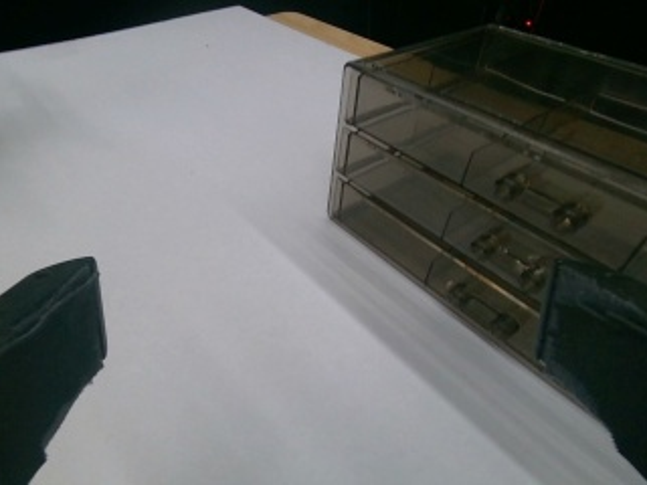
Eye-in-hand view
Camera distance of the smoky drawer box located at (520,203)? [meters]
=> About 0.196 meters
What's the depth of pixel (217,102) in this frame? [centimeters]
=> About 42.2 centimeters
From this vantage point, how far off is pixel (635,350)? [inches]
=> About 2.8 inches
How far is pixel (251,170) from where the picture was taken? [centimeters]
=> About 33.8 centimeters
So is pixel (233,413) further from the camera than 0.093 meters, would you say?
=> Yes
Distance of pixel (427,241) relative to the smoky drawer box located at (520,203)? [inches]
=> About 2.3 inches
